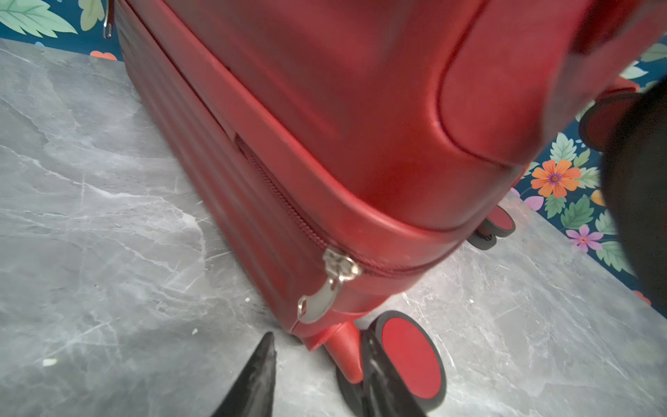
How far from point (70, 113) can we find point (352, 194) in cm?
34.2

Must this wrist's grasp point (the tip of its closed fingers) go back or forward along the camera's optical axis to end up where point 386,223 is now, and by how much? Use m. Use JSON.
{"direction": "back", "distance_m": 0.025}

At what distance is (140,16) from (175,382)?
0.812 ft

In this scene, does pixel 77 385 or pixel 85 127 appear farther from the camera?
pixel 85 127

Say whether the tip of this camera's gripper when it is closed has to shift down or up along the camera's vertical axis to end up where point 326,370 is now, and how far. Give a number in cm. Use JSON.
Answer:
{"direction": "down", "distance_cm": 5.8}

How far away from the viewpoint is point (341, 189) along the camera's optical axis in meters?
0.073

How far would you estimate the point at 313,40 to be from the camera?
6.7 cm

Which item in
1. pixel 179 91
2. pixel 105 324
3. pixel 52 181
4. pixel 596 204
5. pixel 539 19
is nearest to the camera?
pixel 539 19

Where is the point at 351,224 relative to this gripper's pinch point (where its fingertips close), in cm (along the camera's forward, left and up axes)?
(-2.0, -1.0, 4.7)

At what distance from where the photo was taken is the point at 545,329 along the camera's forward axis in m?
0.290

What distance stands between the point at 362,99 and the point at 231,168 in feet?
0.341

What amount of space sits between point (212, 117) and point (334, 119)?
0.096 m

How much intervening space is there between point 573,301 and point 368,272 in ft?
1.543

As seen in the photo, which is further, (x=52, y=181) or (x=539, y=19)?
(x=52, y=181)

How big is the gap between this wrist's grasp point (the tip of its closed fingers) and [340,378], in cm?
9.4

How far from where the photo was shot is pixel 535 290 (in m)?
0.340

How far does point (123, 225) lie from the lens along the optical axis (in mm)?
190

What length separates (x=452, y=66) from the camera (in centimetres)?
4.8

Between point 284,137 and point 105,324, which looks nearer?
point 284,137

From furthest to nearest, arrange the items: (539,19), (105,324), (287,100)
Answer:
(105,324)
(287,100)
(539,19)

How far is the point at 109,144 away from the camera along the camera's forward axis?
239 millimetres

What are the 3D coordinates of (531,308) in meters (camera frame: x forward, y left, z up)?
(0.309, -0.280, -0.121)

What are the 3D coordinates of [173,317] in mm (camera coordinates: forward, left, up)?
(160, 101, -69)

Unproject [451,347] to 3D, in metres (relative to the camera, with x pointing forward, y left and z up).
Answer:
(0.222, -0.125, -0.122)

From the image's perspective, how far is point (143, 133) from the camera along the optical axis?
0.879 feet

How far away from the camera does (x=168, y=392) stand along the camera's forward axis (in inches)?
5.30

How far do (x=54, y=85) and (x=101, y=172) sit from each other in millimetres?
156
